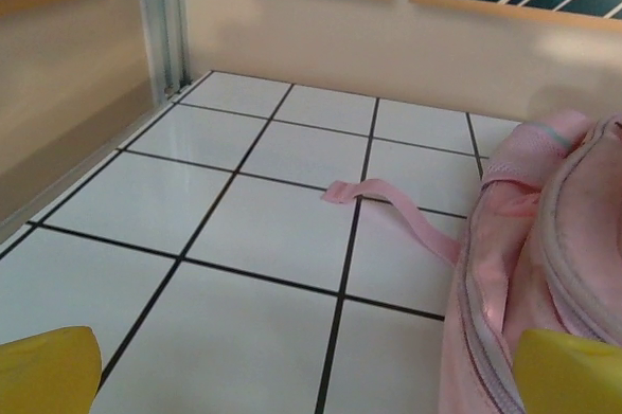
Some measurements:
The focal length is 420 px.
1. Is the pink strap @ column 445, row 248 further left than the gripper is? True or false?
False.
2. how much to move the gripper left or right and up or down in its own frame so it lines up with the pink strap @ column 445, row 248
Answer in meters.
Move 0.095 m right and 0.081 m down.
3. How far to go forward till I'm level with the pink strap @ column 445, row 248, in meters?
0.166 m along the approach axis.
